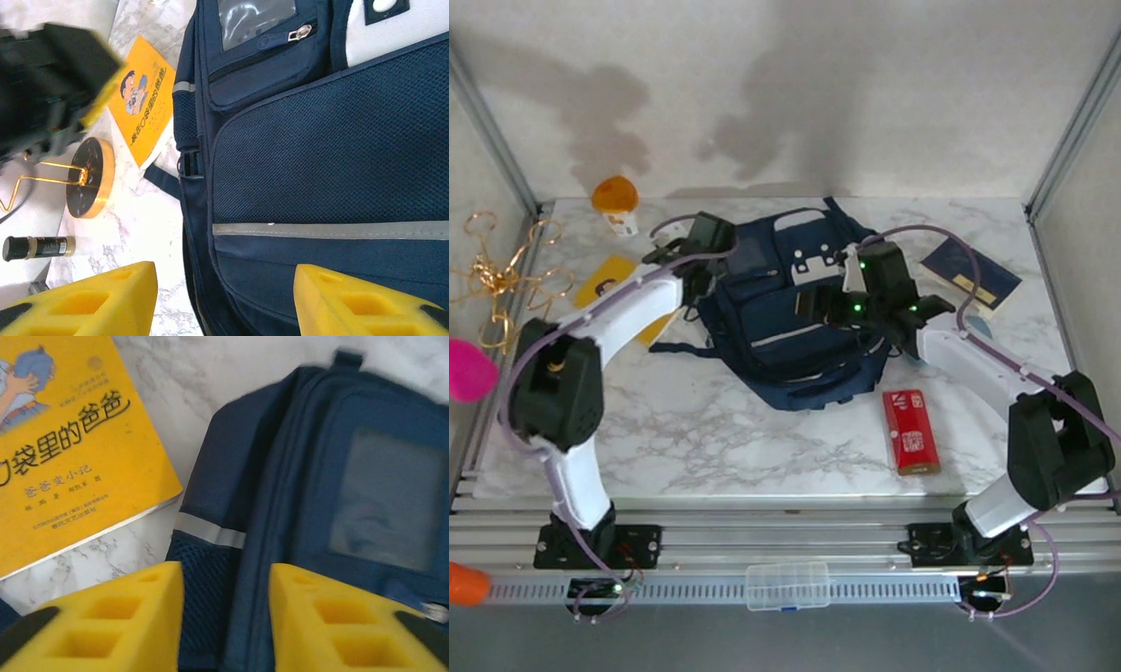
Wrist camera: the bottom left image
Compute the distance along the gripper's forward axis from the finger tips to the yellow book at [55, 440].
4.3 inches forward.
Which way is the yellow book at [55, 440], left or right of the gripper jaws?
Left, I think.
